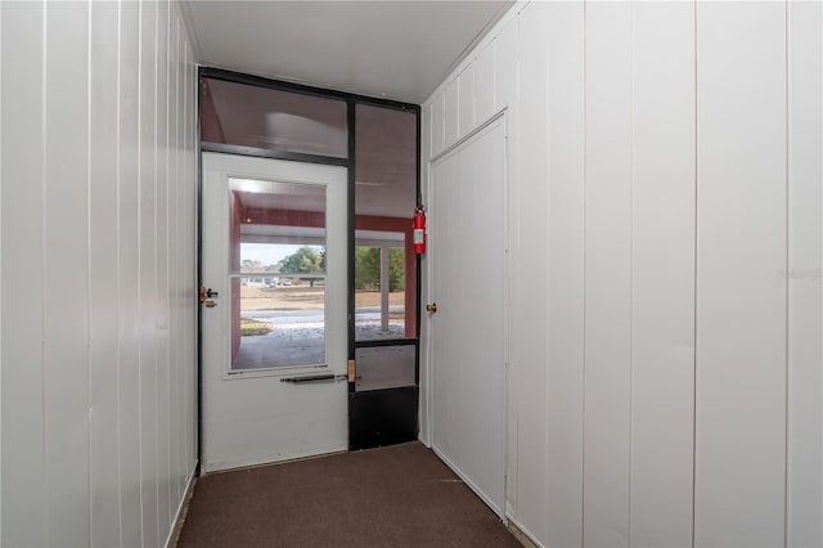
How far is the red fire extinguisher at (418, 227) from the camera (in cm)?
287.1
